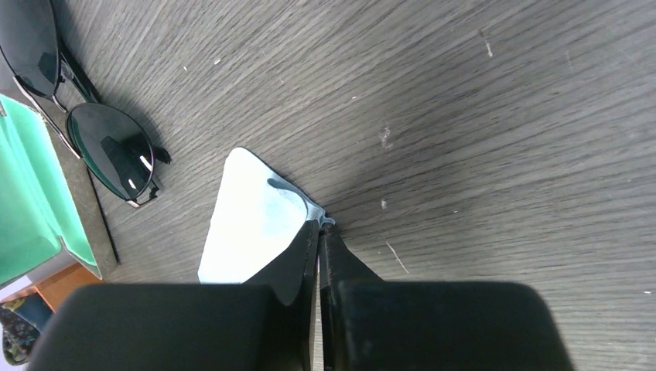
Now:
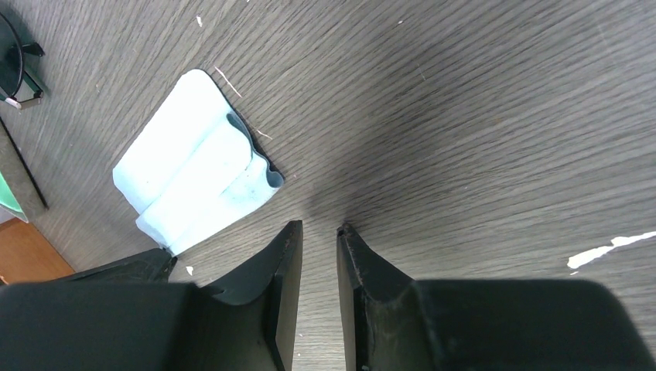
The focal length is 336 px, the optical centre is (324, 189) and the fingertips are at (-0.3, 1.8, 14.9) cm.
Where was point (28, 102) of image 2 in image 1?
[145, 203]
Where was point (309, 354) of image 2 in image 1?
out of view
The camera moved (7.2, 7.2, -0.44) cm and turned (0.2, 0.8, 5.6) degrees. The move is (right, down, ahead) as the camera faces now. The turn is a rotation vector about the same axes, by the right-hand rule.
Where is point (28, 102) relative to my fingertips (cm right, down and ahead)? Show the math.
Same point in image 1: (145, 203)
Lens distortion: small
Without the rotation = (145, 203) rotated by (-0.2, -0.8, -5.6) degrees = (141, 222)
Parallax in y = 222 − 102 = 120 px
Pixels from centre = 222 − 189 = 33 px
Depth = (focal length × move down − pixels from centre × move ahead) / parallax = (336 × 7.2 − 33 × (-0.44)) / 120 = (2419.2 − (-14.52)) / 120 = 2433.72 / 120 = 20.3 cm
Right of the camera ≈ -18.2 cm
Down from the camera ≈ -5.3 cm
From the fingertips = (right, down, depth) − fingertips = (-18.2, -5.3, 20.3) − (-0.3, 1.8, 14.9) = (-17.9, -7.1, 5.4) cm
Is that point where the fingertips would close? no
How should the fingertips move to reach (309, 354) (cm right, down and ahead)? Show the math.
Same point in image 1: out of view, so can't triangulate
Depth ≈ 21.8 cm
Right of the camera = (x − centre x) × depth / focal length = (309 − 324) × 21.8 / 336 = -1.0 cm
Down from the camera = (y − centre y) × depth / focal length = (354 − 189) × 21.8 / 336 = 10.7 cm
From the fingertips = (right, down, depth) − fingertips = (-1.0, 10.7, 21.8) − (-0.3, 1.8, 14.9) = (-0.7, 8.9, 6.9) cm
Is that point where the fingertips would close? no
